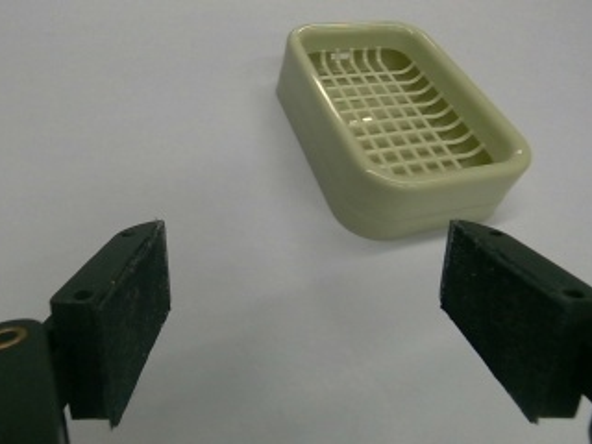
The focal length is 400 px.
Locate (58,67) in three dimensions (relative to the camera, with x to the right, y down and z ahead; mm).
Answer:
(-134, -87, 215)

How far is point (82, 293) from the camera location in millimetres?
66

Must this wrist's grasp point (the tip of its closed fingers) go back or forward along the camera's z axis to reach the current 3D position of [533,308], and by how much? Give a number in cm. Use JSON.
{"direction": "back", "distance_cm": 3.9}

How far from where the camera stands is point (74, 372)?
0.065 meters

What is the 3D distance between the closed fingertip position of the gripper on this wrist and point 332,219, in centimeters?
7.1

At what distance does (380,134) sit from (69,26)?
8.05 inches

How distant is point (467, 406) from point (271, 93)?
0.179 m

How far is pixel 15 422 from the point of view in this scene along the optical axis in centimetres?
4.6

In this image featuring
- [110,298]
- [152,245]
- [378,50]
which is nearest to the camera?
[110,298]

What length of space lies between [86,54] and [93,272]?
208 mm

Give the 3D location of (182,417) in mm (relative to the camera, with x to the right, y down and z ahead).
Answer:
(-36, 62, 124)

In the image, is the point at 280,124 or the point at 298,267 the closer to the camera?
the point at 298,267

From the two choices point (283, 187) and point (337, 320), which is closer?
point (337, 320)

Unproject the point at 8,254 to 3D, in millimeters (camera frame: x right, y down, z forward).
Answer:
(-111, 13, 146)

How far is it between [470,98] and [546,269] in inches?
5.81

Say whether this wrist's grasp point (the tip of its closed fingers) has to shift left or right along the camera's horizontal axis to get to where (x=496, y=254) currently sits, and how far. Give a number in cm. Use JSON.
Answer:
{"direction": "right", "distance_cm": 4.0}

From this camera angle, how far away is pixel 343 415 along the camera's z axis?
134 millimetres

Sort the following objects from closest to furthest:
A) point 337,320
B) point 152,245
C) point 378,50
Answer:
point 152,245
point 337,320
point 378,50

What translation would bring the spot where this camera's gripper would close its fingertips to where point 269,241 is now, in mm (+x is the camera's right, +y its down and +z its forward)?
(-12, 1, 56)

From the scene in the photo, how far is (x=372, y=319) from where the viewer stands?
0.157m

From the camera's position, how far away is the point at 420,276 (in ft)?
0.565

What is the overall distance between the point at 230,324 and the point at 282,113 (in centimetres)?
12.5

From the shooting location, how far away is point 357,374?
0.143 metres

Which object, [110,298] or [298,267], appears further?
[298,267]

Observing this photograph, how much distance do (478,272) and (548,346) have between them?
0.021 metres

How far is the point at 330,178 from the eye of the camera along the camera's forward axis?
0.182 metres

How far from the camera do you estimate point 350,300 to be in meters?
0.160
